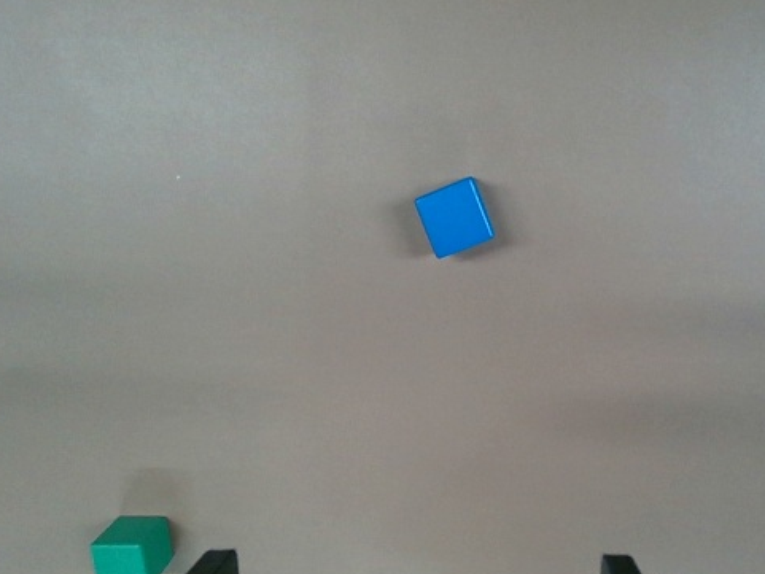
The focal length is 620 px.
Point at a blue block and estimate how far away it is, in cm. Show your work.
Position in the image: (455, 217)
Endpoints: (442, 186), (468, 251)
Span in the image = √((468 - 442)² + (251 - 186)²) = 70 px
True span ≈ 5.3 cm
Distance = focal length × true span / span in the image = 620 × 5.3 / 70 = 46.9 cm
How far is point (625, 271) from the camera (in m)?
0.534
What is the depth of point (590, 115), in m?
0.500
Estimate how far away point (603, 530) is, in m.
0.604
